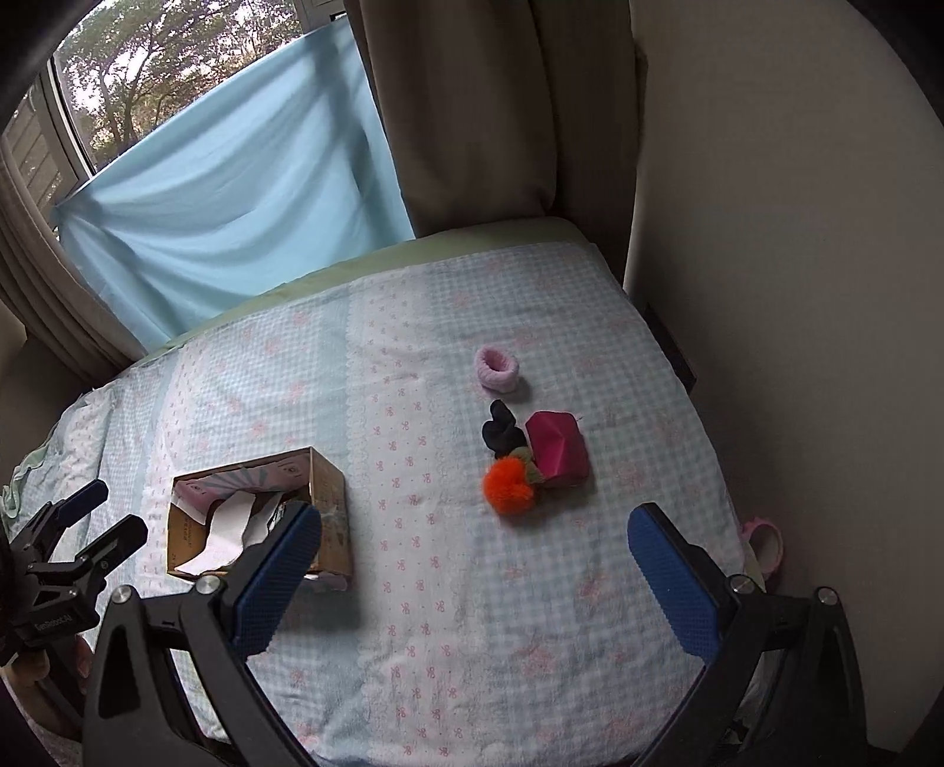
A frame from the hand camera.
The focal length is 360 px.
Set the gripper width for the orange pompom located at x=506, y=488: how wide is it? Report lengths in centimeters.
5.5 cm or so.

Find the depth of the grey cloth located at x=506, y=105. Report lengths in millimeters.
538 mm, roughly.

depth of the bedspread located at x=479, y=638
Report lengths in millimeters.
It's about 382 mm away.

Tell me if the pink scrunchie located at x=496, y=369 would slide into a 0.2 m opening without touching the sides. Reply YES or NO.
YES.

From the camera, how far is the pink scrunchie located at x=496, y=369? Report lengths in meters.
I'd estimate 0.556 m.

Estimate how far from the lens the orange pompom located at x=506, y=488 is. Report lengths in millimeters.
436 mm.

